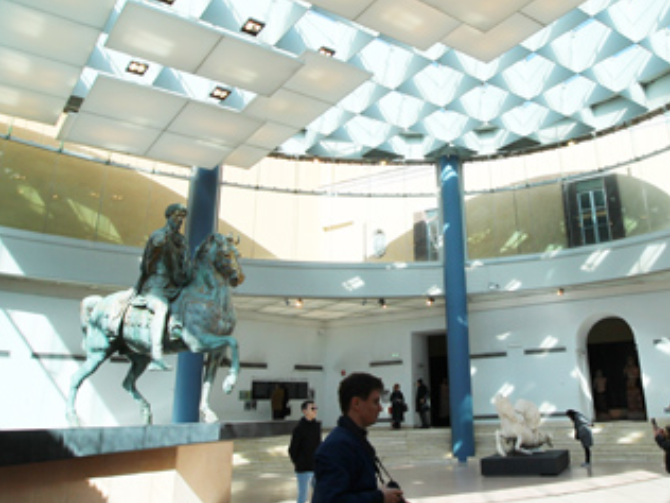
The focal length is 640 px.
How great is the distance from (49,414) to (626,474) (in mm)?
13498

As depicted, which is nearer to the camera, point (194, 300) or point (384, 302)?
point (194, 300)

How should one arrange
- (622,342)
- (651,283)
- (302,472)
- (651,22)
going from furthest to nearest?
(622,342)
(651,283)
(651,22)
(302,472)

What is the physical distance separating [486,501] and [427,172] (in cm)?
1292

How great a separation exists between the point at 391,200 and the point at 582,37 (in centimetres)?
867

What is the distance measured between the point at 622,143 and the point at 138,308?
14.0m

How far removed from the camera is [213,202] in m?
17.1

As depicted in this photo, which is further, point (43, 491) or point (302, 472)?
point (43, 491)

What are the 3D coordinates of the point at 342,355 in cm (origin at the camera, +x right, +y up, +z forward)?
(40, -372, 2360)

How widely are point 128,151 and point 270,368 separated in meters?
9.78

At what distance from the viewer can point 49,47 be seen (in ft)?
37.7

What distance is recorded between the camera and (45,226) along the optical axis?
16.9m

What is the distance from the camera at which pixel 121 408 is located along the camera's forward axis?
1826cm

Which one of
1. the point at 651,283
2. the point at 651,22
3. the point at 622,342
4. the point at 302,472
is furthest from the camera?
the point at 622,342

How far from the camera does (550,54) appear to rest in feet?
44.4

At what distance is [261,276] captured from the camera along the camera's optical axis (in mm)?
18594

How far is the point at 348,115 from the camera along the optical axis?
16765 millimetres

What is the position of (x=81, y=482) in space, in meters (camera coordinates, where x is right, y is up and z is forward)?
(-3.40, -3.17, 9.79)

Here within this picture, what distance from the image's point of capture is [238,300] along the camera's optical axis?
774 inches

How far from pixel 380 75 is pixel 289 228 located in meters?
6.76

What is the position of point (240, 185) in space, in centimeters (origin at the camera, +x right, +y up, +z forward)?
(-274, 203, 1999)

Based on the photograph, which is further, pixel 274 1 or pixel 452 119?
pixel 452 119

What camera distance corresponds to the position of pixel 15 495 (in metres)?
10.5
